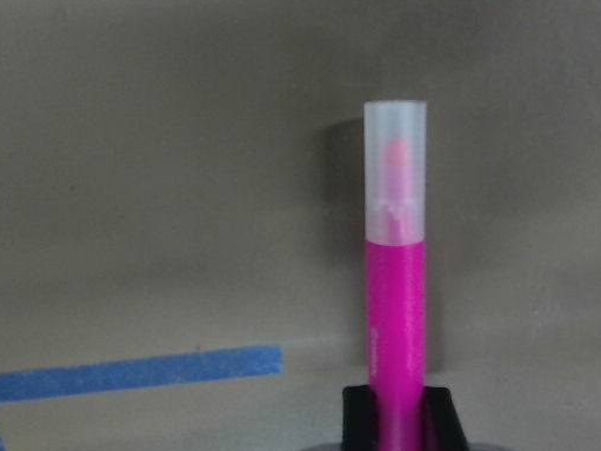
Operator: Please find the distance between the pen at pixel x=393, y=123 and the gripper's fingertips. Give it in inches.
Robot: Roughly 3.4 inches
